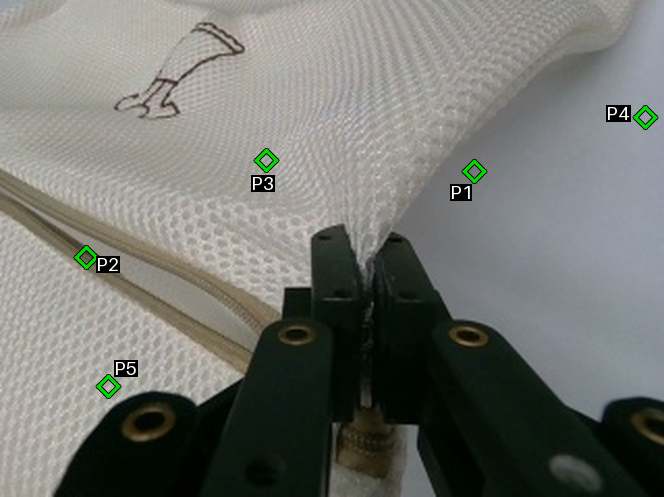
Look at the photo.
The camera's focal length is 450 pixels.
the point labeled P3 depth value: 18.6 cm
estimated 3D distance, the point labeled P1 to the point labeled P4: 8.1 cm
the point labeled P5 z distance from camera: 13.7 cm
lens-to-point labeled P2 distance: 17.2 cm
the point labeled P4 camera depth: 21.1 cm
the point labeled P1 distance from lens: 21.5 cm
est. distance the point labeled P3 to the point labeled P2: 8.1 cm
